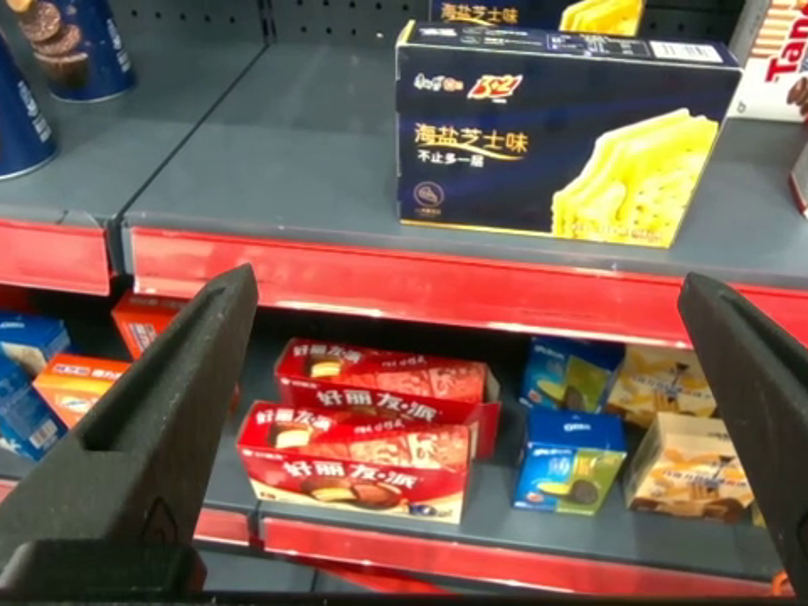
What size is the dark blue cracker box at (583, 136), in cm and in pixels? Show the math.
Actual size ≈ 13.8 cm
Edge pixels: (398, 123), (711, 146)
Size in the image = sqrt((711 - 398)^2 + (146 - 123)^2) = 314 px
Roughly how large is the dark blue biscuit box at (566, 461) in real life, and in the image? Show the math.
Actual size ≈ 8.2 cm
Edge pixels: (522, 456), (618, 467)
Size in the image = sqrt((618 - 522)^2 + (467 - 456)^2) = 97 px
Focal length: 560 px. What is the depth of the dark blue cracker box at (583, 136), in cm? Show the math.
Distance from the camera = focal length * actual size / size in the image = 560 * 13.8 / 314 = 24.6 cm
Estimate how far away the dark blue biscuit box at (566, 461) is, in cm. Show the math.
Distance from the camera = focal length * actual size / size in the image = 560 * 8.2 / 97 = 47.3 cm
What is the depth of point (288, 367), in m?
0.529
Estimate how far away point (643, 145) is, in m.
0.243
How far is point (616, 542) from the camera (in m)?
0.522
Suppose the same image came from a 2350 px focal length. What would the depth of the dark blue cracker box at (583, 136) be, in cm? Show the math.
Distance from the camera = focal length * actual size / size in the image = 2350 * 13.8 / 314 = 103.3 cm
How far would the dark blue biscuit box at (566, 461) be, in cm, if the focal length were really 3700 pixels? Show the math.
Distance from the camera = focal length * actual size / size in the image = 3700 * 8.2 / 97 = 312.8 cm
